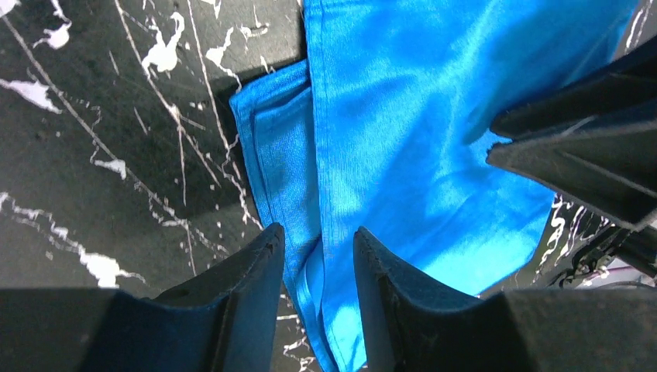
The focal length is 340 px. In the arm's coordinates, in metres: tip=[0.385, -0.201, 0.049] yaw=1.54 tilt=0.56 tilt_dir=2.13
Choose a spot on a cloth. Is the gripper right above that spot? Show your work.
Cloth: pixel (363, 123)
Going straight down, the gripper lands at: (290, 195)
Error right in the image ≈ 0.036 m
Error up in the image ≈ 0.034 m
Image right, in the arm's axes = (cos(yaw), sin(yaw)) = (cos(1.54), sin(1.54)) = (0.031, 1.000)
Image up, in the arm's axes = (-sin(yaw), cos(yaw)) = (-1.000, 0.031)
Move = error right × image right + error up × image up = 0.036 × (0.031, 1.000) + 0.034 × (-1.000, 0.031) = (-0.033, 0.037) m
New position = tip + move = (0.385, -0.201) + (-0.033, 0.037) = (0.352, -0.164) m
Distance to move = √((-0.033)² + 0.037²) = 0.050 m
Lined up (within 0.02 m)? 0.050 ≥ 0.02, so no
